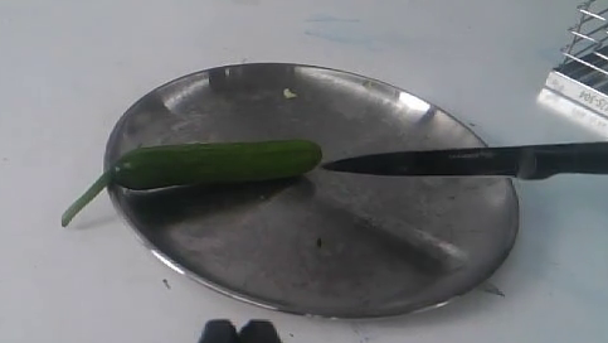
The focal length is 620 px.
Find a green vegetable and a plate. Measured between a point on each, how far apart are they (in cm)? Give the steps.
Green vegetable: pixel (150, 168), depth ≈ 33.8 cm
Plate: pixel (324, 244), depth ≈ 33.6 cm
Gap across the image ≈ 10.3 cm
Depth gap = 33.8 − 33.6 = 0.2 cm
Total distance = √(gap across the image² + depth gap²) = √(10.3² + 0.2²) = 10.3 cm
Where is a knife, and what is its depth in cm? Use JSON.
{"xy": [539, 162], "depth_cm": 31.5}
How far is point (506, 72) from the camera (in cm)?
55.6
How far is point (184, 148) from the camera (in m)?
0.35
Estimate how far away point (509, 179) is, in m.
0.37
